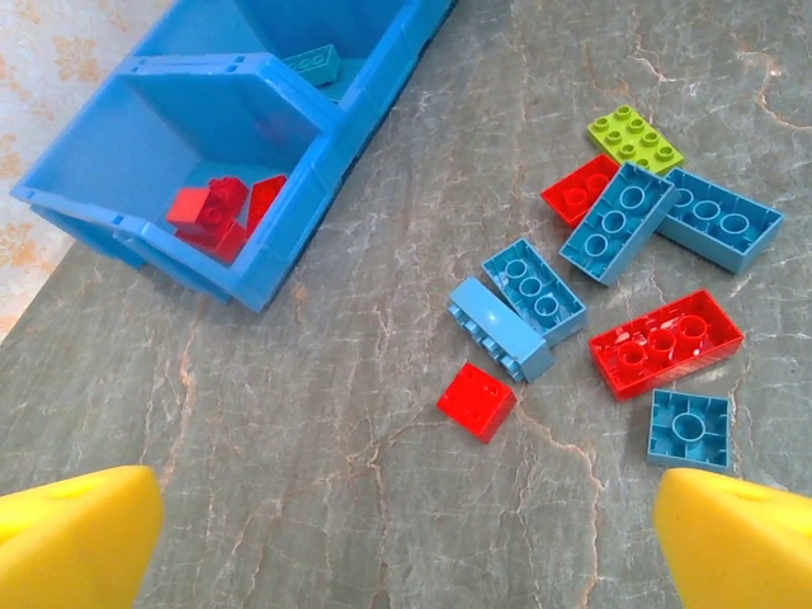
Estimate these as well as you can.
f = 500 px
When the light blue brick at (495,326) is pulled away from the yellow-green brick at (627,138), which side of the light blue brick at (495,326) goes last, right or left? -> Right
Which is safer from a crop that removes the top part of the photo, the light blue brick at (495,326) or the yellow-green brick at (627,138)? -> The light blue brick
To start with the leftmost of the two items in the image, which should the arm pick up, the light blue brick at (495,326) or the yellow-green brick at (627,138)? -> The light blue brick
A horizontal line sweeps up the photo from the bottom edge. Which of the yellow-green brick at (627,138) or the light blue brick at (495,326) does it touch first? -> The light blue brick
